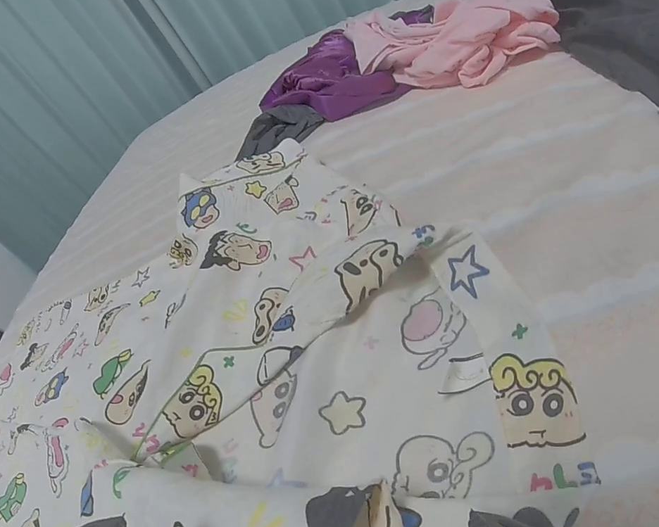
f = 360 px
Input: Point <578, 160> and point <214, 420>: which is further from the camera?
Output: Farther: point <578, 160>
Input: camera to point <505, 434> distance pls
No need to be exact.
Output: Maybe 0.12 meters.
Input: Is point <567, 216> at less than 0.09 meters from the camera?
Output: No
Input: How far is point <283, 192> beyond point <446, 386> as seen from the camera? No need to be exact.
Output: Point <283, 192> sits 0.16 meters further back.
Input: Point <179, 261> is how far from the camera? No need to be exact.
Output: 0.35 meters from the camera.
